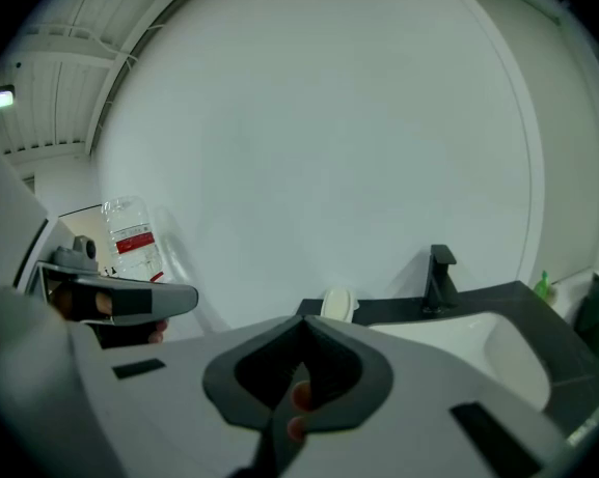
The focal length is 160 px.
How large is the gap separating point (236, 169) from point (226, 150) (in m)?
0.074

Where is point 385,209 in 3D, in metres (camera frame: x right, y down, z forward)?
(0.210, -0.071, 0.348)

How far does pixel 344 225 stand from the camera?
1.296 ft

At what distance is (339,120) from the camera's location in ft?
1.037

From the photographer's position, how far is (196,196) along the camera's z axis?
53.4 cm

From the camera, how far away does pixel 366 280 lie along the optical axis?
420 millimetres

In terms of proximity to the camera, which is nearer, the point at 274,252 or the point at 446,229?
the point at 446,229

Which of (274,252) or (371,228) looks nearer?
(371,228)

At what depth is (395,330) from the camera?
312 millimetres

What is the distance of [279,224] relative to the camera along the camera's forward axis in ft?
1.495

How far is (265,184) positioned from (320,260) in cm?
27.3

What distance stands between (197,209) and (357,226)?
0.581 meters

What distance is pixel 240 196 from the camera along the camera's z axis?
1.541ft

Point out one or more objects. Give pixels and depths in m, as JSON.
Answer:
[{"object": "soap", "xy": [335, 303], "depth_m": 0.386}]

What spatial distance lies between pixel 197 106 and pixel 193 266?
69.2 cm

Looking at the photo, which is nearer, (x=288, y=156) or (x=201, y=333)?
(x=288, y=156)

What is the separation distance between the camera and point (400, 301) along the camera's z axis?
391mm

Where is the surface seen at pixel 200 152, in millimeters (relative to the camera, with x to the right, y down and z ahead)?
(-357, -307, 469)
